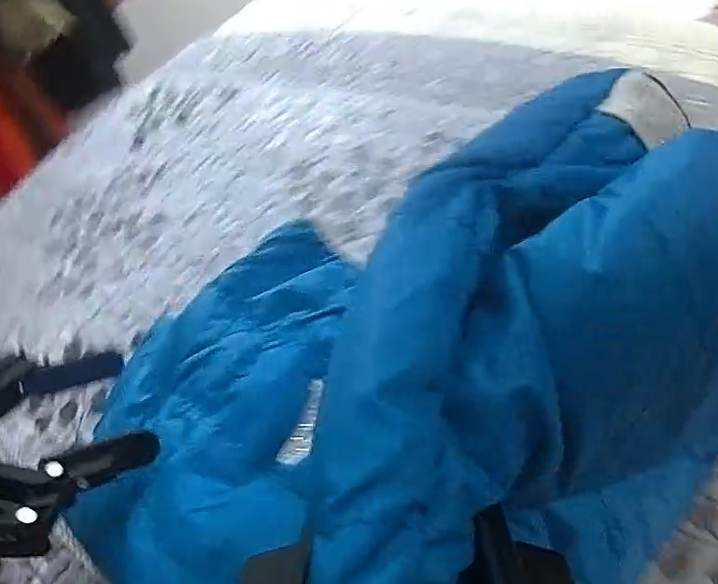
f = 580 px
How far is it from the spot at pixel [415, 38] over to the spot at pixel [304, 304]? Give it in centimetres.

44.1 centimetres.

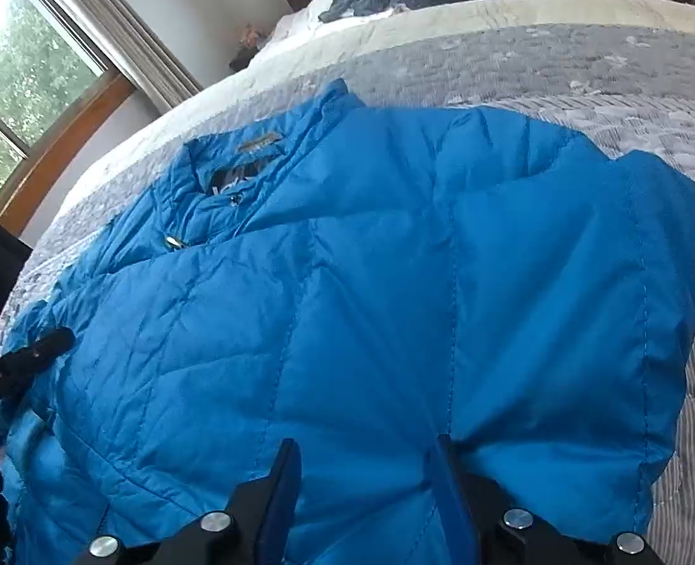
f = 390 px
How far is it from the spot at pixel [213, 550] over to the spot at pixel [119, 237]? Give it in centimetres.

30.5 centimetres.

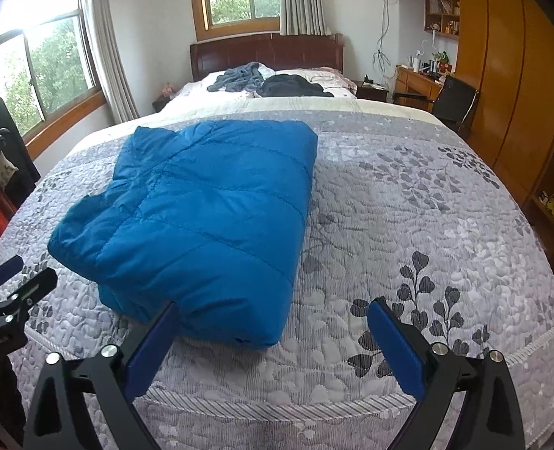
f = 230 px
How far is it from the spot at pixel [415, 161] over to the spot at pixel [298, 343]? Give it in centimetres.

39.8 centimetres.

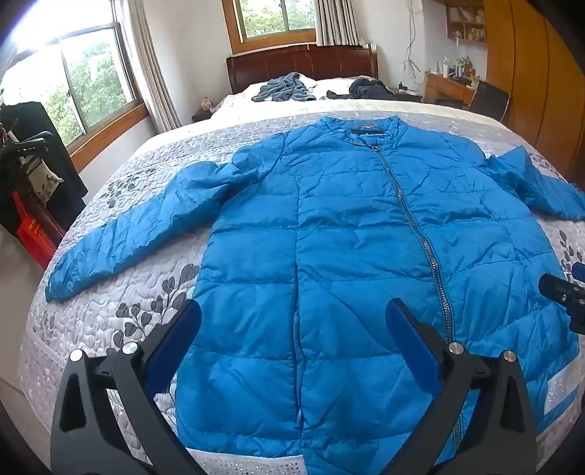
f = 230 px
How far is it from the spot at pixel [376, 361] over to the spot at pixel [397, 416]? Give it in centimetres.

4.7 centimetres.

